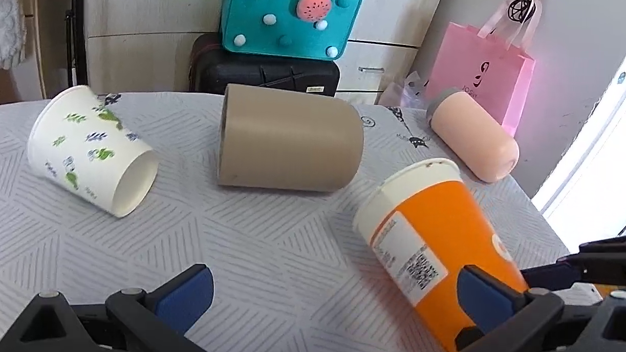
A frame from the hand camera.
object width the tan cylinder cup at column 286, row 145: 77mm
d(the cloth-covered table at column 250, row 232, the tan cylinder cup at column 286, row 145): 68mm
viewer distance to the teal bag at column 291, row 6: 759mm
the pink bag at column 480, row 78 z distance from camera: 961mm
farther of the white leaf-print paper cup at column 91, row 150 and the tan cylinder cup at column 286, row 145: The tan cylinder cup
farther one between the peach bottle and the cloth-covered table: The peach bottle
